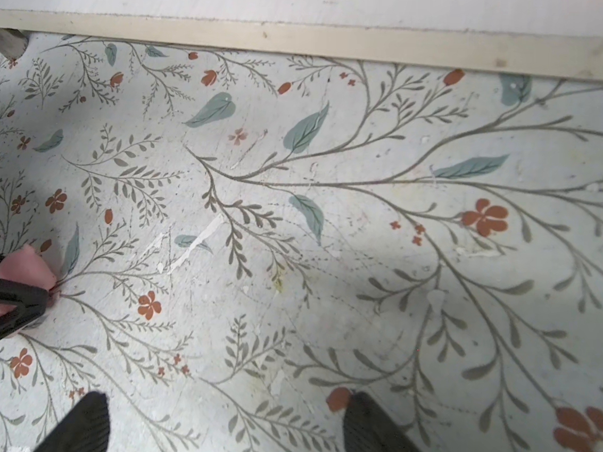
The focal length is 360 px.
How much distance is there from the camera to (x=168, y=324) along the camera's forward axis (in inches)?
6.99

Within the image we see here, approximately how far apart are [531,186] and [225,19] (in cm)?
14.4

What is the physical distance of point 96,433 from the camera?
3.16 inches

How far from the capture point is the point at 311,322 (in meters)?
0.168

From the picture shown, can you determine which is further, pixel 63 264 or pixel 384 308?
pixel 63 264

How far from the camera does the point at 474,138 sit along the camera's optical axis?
18.1 centimetres

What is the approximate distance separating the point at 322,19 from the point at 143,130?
13.9 centimetres

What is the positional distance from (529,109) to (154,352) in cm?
20.5

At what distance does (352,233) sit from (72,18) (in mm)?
184

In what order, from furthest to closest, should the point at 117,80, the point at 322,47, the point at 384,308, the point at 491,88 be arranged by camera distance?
the point at 117,80, the point at 491,88, the point at 384,308, the point at 322,47

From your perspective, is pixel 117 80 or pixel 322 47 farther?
pixel 117 80

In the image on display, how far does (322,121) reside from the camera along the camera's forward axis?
0.197 m

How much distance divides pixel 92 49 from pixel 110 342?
8.34 inches

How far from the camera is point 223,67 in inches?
8.66

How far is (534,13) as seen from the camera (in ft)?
0.395

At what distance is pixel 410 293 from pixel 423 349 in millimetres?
21

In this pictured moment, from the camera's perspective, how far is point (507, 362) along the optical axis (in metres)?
0.154

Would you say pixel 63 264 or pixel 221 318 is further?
pixel 63 264

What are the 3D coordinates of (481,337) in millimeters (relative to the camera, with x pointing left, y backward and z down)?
(-66, -158, 40)

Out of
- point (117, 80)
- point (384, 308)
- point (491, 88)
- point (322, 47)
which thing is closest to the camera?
point (322, 47)

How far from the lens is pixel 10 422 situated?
17.5 centimetres

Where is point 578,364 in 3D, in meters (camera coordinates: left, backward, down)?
(-0.094, -0.152, 0.045)

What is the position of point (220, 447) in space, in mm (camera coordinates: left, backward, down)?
(37, -158, 91)
